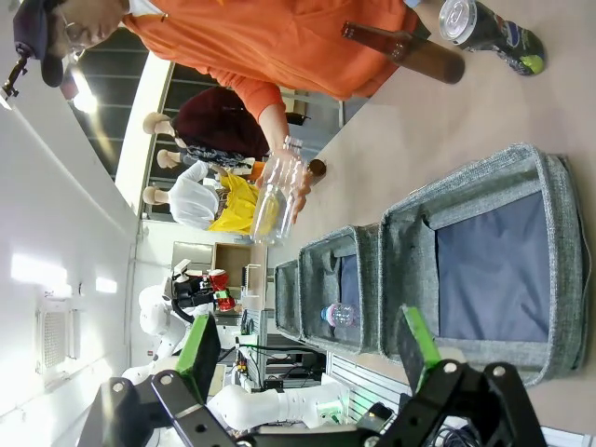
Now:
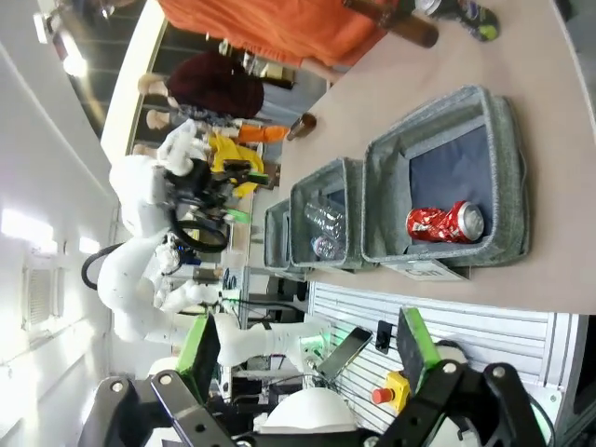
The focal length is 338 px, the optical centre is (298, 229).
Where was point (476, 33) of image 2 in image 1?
[517, 65]
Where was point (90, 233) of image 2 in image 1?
[108, 273]
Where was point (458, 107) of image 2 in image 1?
[502, 174]
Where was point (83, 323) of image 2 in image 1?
[101, 362]
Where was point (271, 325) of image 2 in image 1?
[284, 389]
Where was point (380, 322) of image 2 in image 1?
[402, 394]
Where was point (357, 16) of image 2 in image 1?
[364, 48]
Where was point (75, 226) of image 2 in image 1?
[92, 267]
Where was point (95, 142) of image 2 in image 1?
[108, 180]
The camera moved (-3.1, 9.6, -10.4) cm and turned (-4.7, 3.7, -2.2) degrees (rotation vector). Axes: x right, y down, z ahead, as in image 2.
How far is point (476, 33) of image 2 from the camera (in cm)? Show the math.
In image 1: (517, 65)
Lens distortion: too large to triangulate
Depth ≈ 40.2 cm
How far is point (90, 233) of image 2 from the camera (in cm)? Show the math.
In image 1: (108, 273)
Lens distortion: too large to triangulate
Depth ≈ 389.5 cm
